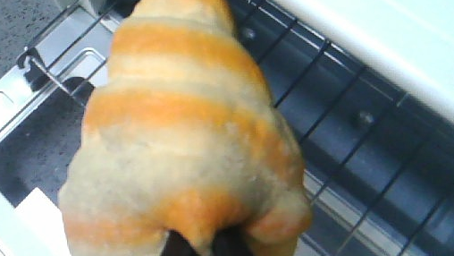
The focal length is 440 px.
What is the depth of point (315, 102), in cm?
28.5
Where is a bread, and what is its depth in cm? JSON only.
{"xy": [186, 132], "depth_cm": 10.7}
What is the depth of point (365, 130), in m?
0.28
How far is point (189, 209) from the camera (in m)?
0.10
